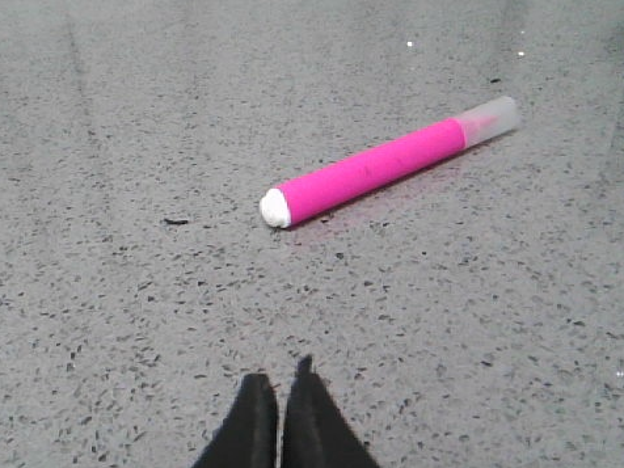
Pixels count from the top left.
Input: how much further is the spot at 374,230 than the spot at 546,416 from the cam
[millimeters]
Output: 72 mm.
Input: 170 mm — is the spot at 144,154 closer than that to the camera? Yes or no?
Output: No.
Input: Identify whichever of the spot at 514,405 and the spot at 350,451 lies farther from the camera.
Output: The spot at 514,405.
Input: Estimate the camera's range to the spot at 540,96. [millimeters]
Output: 328 mm.
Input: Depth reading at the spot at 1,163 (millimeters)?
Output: 294 mm.
